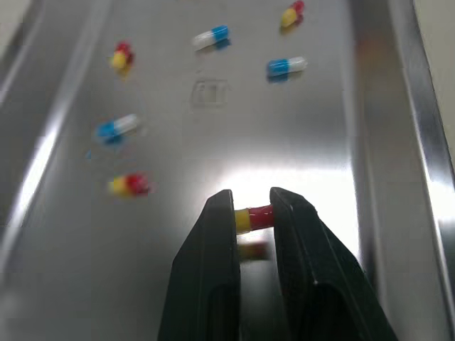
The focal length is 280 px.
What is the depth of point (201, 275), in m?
0.061
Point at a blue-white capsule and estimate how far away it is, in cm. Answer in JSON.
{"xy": [218, 33], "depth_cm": 16.9}
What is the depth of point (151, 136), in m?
0.153
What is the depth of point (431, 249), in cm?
10.3
